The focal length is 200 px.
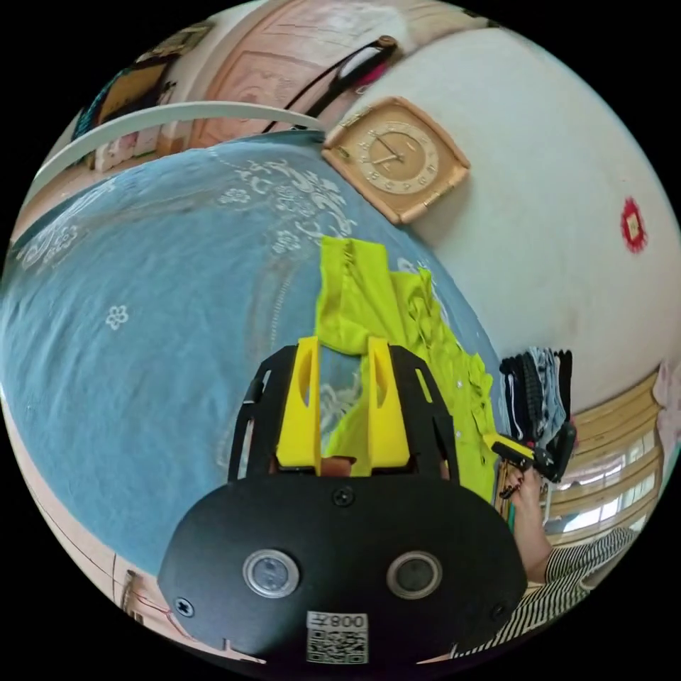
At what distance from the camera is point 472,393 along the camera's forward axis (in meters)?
0.486

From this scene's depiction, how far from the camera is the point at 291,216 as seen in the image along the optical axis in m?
0.282

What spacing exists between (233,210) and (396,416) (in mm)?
310

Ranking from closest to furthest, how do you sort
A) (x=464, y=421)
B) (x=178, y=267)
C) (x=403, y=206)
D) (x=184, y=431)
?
(x=184, y=431)
(x=178, y=267)
(x=464, y=421)
(x=403, y=206)

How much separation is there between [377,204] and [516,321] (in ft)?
2.681

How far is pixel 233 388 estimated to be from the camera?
158mm

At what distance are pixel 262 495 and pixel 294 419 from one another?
0.032 meters

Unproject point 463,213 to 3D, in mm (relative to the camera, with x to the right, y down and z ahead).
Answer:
(434, -475, 547)

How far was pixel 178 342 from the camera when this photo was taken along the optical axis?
0.451 ft

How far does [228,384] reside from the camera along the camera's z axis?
0.511 feet

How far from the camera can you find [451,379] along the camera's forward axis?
42.6 cm

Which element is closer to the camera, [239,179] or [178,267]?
[178,267]

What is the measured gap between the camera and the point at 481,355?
0.673m

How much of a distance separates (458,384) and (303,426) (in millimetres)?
479

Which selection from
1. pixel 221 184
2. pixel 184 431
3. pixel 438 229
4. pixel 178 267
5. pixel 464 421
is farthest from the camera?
pixel 438 229

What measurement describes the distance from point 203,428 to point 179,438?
0.88 inches

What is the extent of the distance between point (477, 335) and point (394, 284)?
58.5 cm

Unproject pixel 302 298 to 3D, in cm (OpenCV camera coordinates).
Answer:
(-5.0, -6.0, 24.2)

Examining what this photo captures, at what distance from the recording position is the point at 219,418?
0.141 m

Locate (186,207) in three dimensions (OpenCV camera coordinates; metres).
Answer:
(-0.199, -0.177, 0.170)

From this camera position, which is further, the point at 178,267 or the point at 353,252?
the point at 353,252

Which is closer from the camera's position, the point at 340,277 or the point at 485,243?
the point at 340,277

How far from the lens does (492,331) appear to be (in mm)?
826
